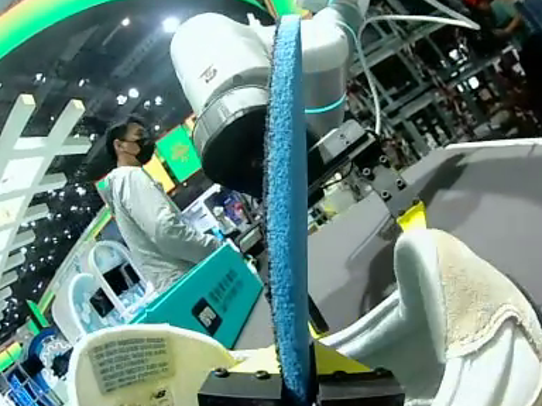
- distance to the surface at (490,97) minus distance to the surface at (486,257): 1853 mm
- greater camera distance (the surface at (407,195), the surface at (517,199)): The surface at (517,199)
- the surface at (517,199) / the surface at (490,97) distance: 2669 mm
- depth gap the surface at (429,174) vs the surface at (266,368): 545 mm
- depth at the surface at (477,112): 2075 mm
